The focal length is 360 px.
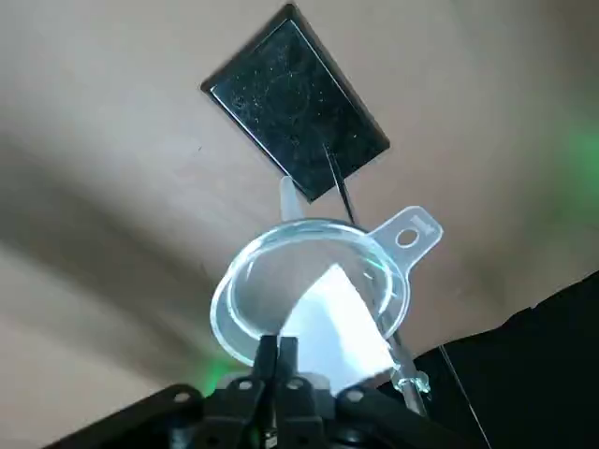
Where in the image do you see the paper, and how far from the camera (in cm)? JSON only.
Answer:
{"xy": [328, 317], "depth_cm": 17.4}

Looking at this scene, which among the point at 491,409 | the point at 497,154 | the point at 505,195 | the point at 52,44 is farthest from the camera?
the point at 491,409

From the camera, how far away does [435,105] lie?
1.496 feet

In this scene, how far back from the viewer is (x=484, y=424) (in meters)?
0.696

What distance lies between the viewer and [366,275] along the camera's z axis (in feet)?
0.551

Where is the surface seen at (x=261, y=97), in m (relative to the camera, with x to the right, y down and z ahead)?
(-0.045, -0.148, 0.417)

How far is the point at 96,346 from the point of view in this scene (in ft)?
2.140

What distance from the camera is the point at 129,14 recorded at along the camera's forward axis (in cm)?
37.0

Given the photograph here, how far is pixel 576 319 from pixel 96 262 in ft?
2.748

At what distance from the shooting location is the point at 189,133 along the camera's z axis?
0.446 metres

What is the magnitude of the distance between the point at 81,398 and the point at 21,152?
546 mm

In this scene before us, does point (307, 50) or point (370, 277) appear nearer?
point (370, 277)

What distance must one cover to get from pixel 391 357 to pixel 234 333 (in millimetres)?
76

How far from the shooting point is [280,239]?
0.483ft

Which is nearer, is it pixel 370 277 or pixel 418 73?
pixel 370 277

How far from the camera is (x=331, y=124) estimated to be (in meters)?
0.444

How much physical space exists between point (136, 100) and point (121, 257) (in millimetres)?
245

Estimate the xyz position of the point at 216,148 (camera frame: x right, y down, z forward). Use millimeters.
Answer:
(-107, -99, 460)

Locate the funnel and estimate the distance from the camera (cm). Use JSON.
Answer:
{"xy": [233, 313], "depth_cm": 16.9}
